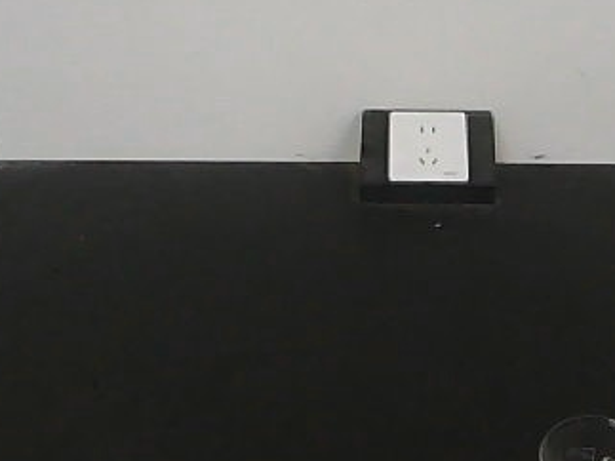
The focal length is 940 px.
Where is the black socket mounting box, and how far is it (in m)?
(482, 187), 0.992 m
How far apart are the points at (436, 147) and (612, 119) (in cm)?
20.5
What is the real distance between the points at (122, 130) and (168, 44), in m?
0.122
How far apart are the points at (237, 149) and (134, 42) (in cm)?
16.6
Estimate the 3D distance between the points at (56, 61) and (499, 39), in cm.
48.9
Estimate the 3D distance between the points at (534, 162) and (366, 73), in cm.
21.9
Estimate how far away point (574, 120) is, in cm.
105.3
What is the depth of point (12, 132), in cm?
107.9
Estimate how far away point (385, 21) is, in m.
1.014
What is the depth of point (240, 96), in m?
1.047
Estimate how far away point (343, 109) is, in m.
1.057
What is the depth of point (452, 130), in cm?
101.9
